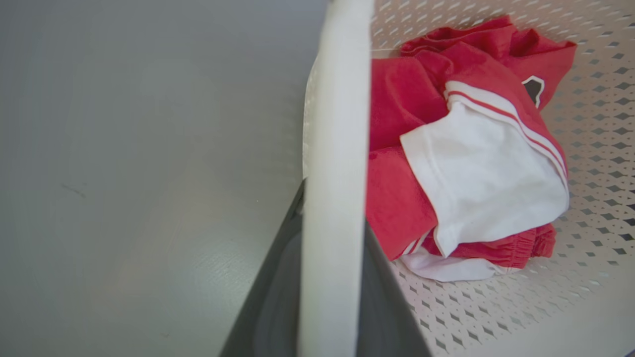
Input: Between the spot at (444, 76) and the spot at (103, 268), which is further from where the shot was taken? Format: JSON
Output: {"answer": "spot at (103, 268)"}
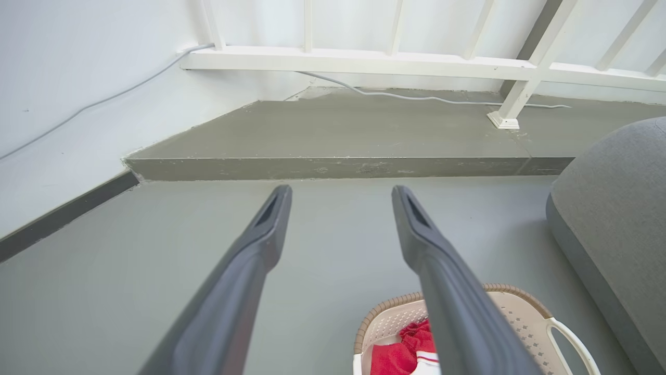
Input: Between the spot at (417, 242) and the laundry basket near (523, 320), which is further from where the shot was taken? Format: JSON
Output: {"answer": "laundry basket near (523, 320)"}
